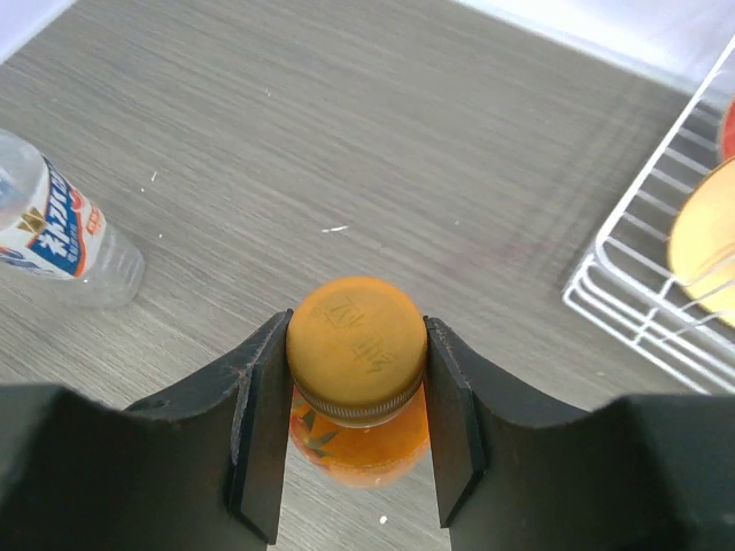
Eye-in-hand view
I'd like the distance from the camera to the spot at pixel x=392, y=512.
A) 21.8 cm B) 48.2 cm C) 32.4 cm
C) 32.4 cm
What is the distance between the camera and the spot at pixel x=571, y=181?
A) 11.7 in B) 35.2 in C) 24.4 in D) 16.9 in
D) 16.9 in
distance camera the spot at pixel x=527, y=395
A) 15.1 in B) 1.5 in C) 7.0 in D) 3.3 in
D) 3.3 in
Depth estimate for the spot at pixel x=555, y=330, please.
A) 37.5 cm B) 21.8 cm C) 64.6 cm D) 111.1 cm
A) 37.5 cm
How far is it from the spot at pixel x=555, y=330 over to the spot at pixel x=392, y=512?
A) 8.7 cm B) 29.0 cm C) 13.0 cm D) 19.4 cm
D) 19.4 cm
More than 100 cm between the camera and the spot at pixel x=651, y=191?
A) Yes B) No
B) No
